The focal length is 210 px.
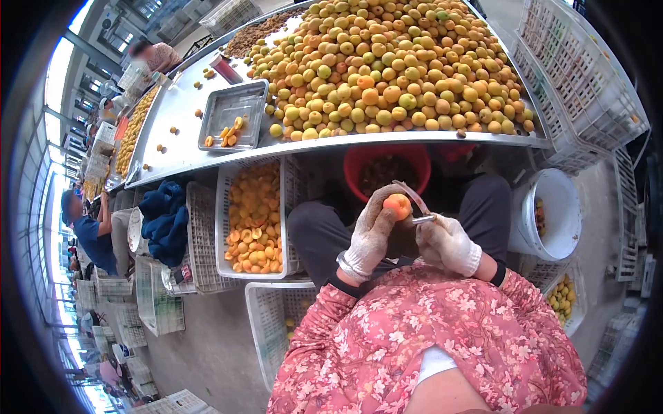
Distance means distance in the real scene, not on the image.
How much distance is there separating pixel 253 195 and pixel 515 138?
3.141 ft

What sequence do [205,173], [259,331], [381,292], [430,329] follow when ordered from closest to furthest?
[430,329], [381,292], [259,331], [205,173]

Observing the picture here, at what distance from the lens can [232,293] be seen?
1.023m

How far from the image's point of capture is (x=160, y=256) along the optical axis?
0.681 metres

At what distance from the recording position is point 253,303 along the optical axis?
0.696 meters

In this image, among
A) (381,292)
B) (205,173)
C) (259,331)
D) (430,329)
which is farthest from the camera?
(205,173)

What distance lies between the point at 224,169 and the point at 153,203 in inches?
15.20

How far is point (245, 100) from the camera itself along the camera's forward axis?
2.156 ft

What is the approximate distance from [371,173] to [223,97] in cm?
69.9

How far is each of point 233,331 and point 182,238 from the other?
704 millimetres

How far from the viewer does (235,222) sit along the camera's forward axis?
83.7 cm

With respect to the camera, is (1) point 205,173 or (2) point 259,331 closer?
(2) point 259,331

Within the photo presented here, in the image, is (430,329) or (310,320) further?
(310,320)

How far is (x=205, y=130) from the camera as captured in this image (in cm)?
70.7

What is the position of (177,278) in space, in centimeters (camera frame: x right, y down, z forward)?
(-70.4, 31.1, 67.9)

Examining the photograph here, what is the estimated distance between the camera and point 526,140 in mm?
399

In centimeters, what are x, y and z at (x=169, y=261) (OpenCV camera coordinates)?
(-77.7, 25.1, 70.6)

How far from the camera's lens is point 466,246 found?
26.6cm

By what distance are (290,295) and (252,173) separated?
1.967 feet

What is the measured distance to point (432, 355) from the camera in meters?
0.180

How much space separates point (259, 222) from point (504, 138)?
864 mm

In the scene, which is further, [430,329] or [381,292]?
[381,292]

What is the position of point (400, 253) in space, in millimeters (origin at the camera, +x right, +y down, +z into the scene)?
(138, 105, 457)
